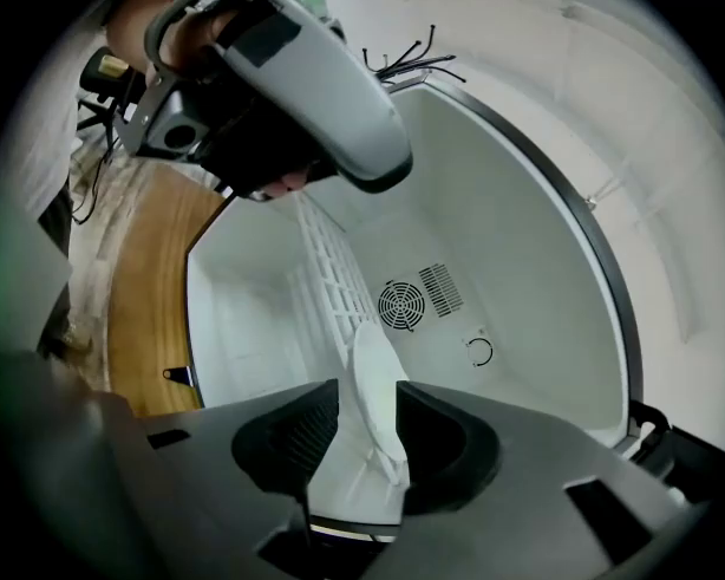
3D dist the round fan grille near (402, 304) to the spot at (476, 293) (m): 0.128
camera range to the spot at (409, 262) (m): 0.315
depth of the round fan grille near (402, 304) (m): 0.307
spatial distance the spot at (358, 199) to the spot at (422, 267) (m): 0.163
